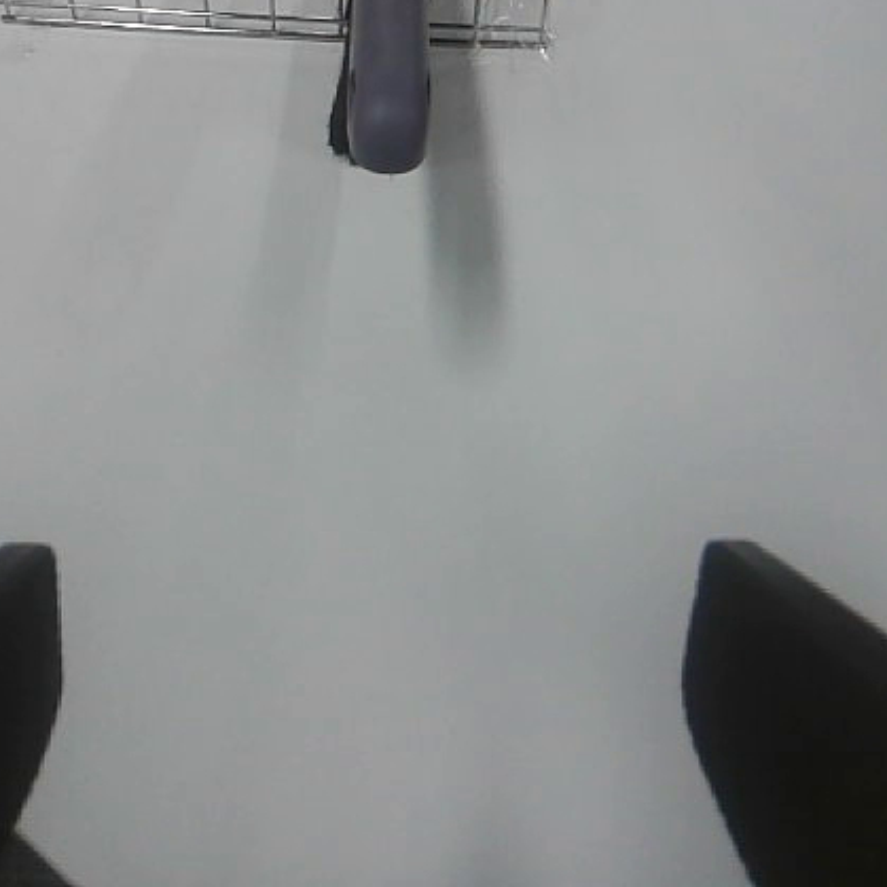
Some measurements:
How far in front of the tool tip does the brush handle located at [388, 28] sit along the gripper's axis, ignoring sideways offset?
about 0.266 metres

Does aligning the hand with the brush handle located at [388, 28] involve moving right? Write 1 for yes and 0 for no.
1

